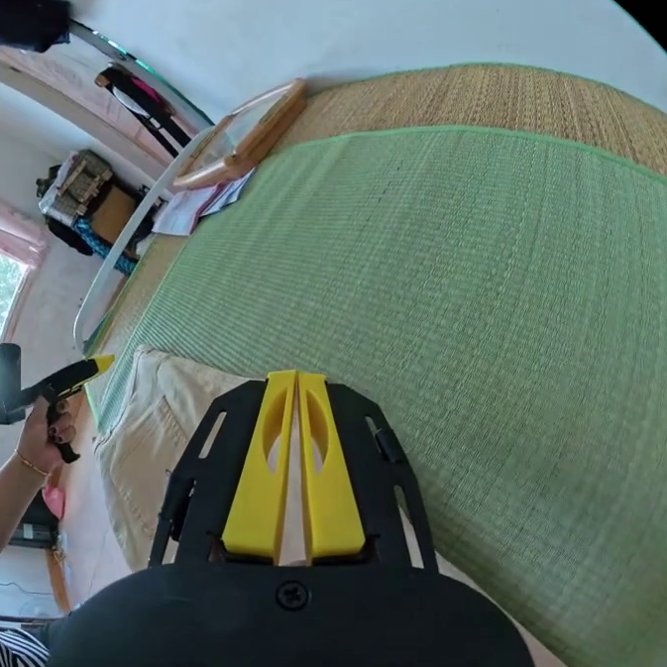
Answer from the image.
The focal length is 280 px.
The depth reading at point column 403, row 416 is 289mm.
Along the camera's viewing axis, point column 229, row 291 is 546mm out.
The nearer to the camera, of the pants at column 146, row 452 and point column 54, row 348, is the pants at column 146, row 452.
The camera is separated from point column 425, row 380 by 296mm.
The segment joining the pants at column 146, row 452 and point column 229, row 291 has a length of 364mm.
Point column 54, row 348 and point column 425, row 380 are 4671mm apart.
